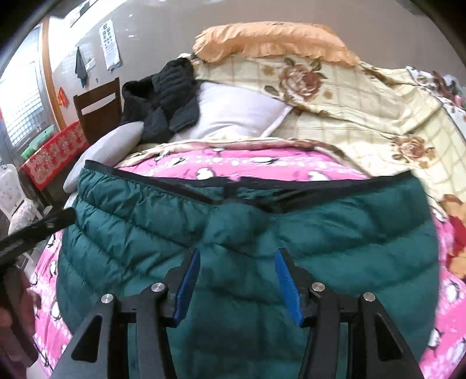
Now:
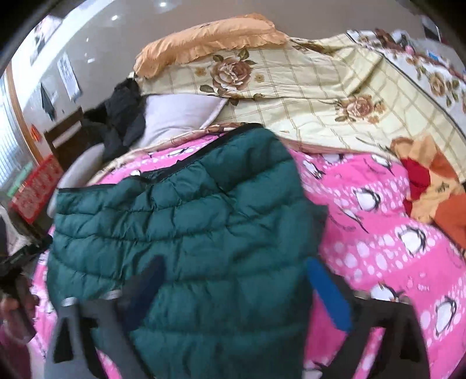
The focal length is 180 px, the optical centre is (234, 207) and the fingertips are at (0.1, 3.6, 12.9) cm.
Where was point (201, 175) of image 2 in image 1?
[360, 217]
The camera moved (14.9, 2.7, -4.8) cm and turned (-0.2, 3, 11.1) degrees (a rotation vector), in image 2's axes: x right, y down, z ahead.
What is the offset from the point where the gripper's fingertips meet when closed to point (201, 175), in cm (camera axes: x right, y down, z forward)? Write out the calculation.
Same point in image 1: (360, 217)
Lens distortion: too large to triangulate
Depth ≈ 18.8 cm
Right of the camera ≈ -3.6 cm
Down from the camera ≈ -3.4 cm
From the fingertips = (right, down, depth) - fingertips = (-3.6, -3.4, 18.8) - (0.1, 3.6, 12.9) = (-3.7, -7.0, 5.9) cm
Between the fingers? no
